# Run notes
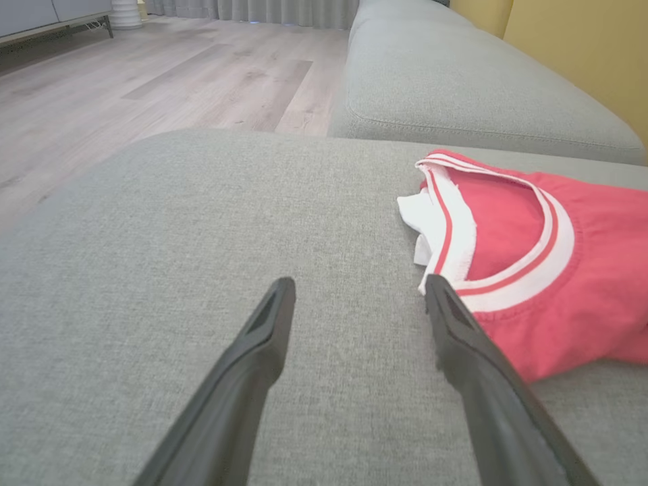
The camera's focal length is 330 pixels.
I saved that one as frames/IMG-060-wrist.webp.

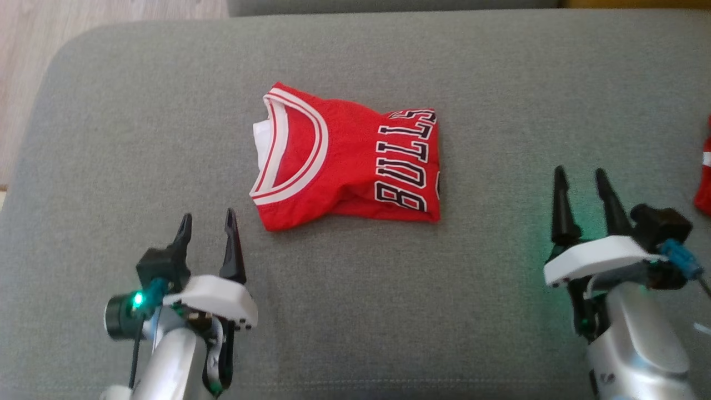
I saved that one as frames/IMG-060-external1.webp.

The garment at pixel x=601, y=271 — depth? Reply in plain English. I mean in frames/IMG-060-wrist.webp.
Roughly 0.143 meters from the viewpoint.
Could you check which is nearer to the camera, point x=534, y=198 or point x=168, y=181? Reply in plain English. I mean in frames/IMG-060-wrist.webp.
Point x=534, y=198, it seems.
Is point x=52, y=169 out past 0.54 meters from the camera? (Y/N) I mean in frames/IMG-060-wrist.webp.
Y
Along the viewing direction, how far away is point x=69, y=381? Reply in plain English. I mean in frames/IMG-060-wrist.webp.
It's 0.158 meters away.
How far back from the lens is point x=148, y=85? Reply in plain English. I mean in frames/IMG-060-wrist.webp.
Point x=148, y=85 sits about 1.671 meters away.
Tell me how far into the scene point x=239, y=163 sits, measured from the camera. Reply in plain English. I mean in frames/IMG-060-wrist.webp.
Looks like 0.316 meters.
